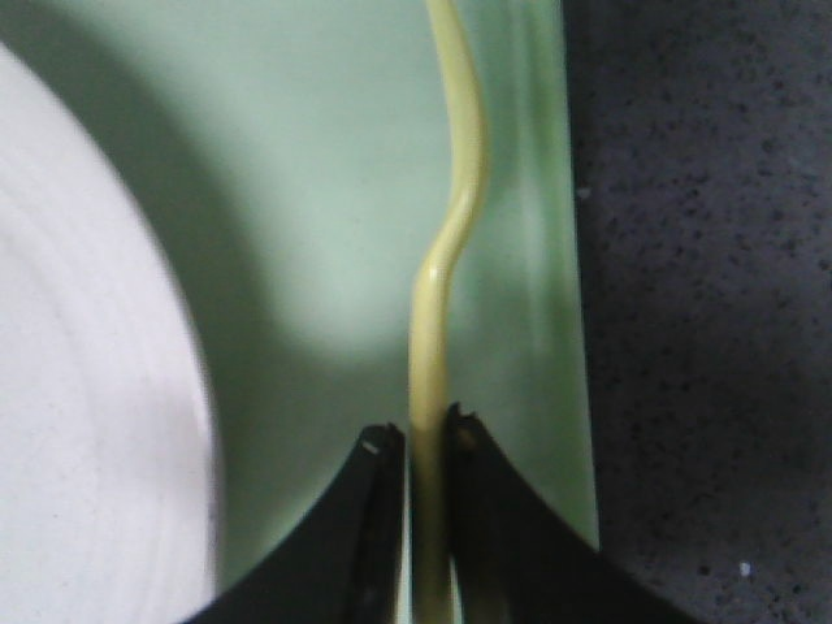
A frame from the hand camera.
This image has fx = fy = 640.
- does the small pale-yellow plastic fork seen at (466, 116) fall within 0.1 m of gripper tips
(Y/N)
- Y.
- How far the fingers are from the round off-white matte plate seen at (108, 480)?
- 3.1 in.
